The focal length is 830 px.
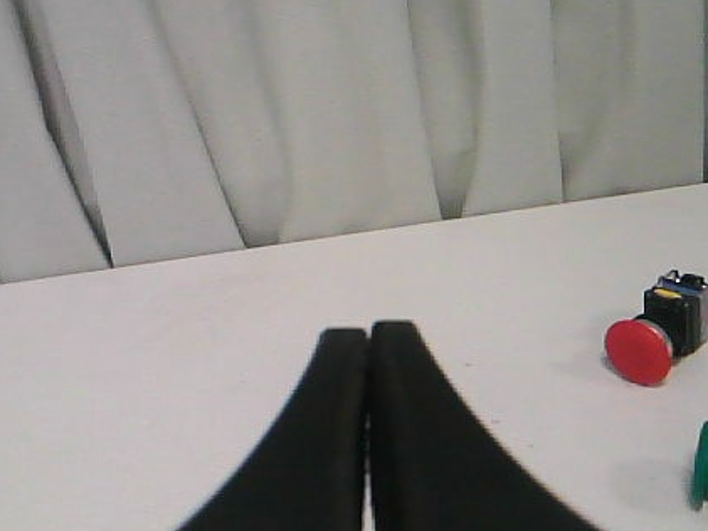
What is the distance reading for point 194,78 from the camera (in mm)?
595

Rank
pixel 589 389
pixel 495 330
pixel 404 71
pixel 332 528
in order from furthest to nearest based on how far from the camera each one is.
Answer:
pixel 404 71 > pixel 495 330 > pixel 589 389 > pixel 332 528

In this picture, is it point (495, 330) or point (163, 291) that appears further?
point (163, 291)

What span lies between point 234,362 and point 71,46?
244mm

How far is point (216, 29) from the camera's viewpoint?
0.57 metres

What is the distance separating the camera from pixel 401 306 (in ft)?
1.81

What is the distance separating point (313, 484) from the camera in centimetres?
7.7

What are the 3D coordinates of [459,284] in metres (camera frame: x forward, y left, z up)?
(0.569, -0.073, -0.013)

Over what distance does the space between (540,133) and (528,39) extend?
0.250ft

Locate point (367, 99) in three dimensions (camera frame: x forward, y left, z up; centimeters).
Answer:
(60.4, -1.0, 12.2)

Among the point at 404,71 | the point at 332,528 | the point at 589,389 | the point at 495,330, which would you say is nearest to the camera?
the point at 332,528

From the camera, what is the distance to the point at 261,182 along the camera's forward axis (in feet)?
2.11

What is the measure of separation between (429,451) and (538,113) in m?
0.56

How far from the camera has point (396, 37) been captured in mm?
578

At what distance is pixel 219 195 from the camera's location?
63.9 centimetres

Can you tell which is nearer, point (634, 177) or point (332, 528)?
point (332, 528)

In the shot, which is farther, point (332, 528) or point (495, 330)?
point (495, 330)

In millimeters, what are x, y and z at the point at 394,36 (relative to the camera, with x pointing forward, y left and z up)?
(578, -29, 163)

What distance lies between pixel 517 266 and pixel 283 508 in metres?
0.52

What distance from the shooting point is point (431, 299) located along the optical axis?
55.6 cm

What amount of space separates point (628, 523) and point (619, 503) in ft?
0.04

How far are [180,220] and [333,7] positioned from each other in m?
0.20

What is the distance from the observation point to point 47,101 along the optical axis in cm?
60.8
